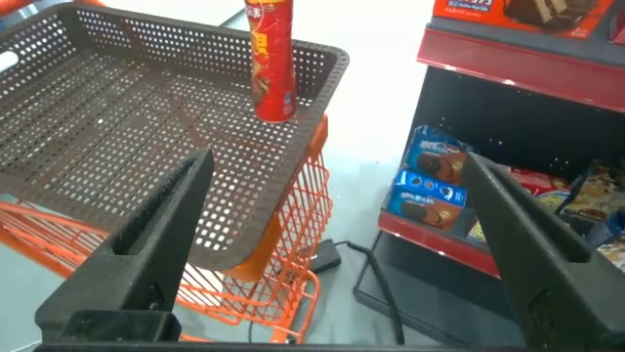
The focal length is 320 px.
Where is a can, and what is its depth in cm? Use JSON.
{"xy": [271, 58], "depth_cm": 37.9}
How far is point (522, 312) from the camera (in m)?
0.089
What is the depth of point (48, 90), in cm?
52.2
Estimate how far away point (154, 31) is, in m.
0.534
